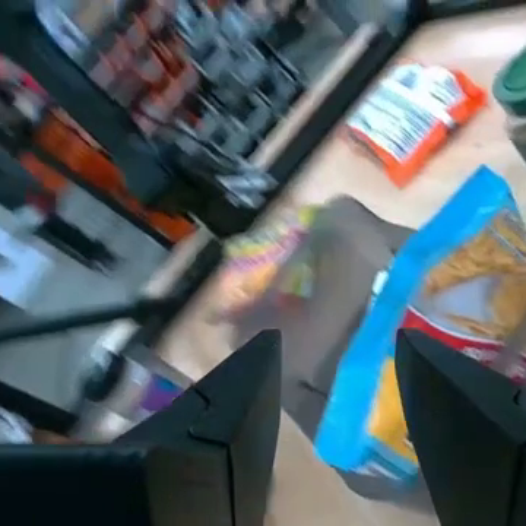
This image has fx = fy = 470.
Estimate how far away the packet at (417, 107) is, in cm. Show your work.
Actual size ≈ 10.6 cm
Endpoints: (373, 154), (453, 71)
Size in the image = √((453 - 373)² + (154 - 71)²) = 115 px
Distance from the camera = focal length · actual size / size in the image = 470 · 10.6 / 115 = 43.3 cm
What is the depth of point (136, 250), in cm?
279.1
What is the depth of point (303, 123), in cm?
68.0
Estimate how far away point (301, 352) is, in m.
0.365
